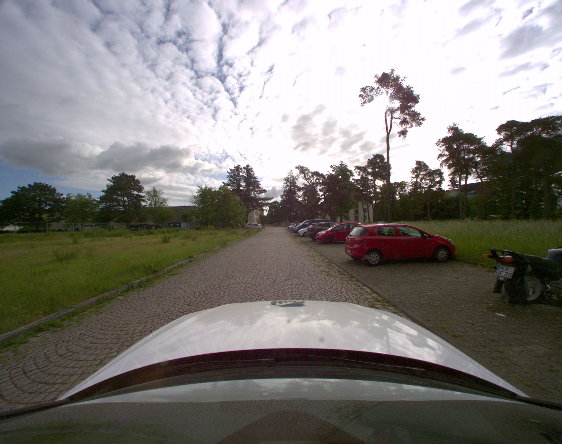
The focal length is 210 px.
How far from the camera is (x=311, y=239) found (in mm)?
19791

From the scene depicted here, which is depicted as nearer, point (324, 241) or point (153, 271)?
point (153, 271)

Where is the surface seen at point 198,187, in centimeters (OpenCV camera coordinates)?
(-1956, -746, 4755)

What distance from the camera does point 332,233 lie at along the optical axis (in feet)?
49.4

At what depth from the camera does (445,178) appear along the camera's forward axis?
64.4 metres

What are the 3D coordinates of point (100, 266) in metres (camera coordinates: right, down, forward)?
(-6.17, 1.52, 7.03)

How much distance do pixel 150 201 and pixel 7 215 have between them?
4110cm

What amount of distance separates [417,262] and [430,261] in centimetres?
48

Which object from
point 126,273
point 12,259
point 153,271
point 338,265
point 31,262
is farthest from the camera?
point 12,259

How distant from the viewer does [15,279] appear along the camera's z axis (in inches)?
234

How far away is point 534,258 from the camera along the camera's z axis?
3.62m

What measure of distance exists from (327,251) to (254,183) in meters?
60.5

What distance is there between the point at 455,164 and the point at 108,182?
305 feet

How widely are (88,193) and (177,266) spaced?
87431 mm

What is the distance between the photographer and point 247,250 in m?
11.9

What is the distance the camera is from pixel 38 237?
71.1ft

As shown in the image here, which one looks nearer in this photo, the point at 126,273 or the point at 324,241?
the point at 126,273

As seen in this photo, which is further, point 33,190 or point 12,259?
point 33,190

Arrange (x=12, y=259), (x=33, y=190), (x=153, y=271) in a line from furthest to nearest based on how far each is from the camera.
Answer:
(x=33, y=190) > (x=12, y=259) > (x=153, y=271)

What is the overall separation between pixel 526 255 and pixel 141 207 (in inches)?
3506

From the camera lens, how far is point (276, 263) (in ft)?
25.8

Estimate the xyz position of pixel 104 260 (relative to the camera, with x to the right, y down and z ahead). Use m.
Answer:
(-7.40, 1.62, 8.60)

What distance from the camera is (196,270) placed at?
7213 millimetres
